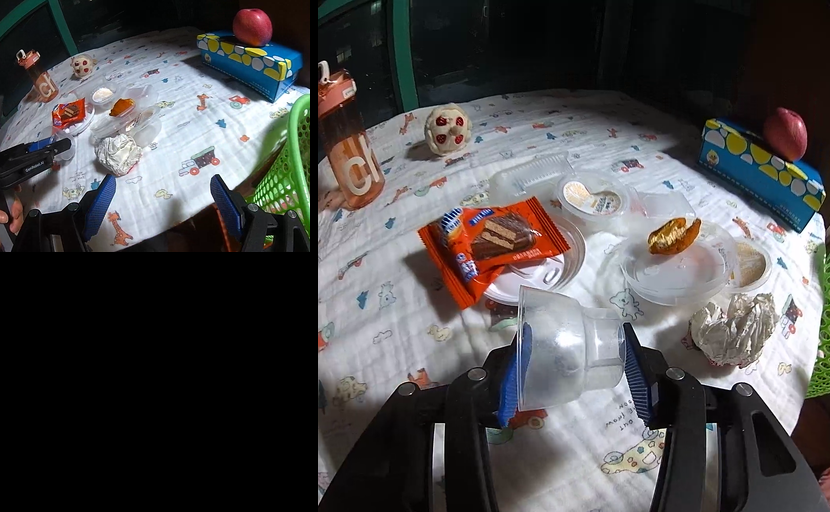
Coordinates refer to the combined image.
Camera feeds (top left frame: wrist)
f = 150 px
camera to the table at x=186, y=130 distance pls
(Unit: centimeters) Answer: Its depth is about 23.0 centimeters.
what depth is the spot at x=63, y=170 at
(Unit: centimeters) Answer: 23.4 centimeters, roughly.
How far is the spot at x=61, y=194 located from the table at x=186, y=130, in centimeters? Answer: It's about 23.5 centimeters.
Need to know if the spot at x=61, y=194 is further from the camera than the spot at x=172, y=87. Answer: Nope.
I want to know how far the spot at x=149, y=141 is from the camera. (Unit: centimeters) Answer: Maybe 23.5 centimeters.
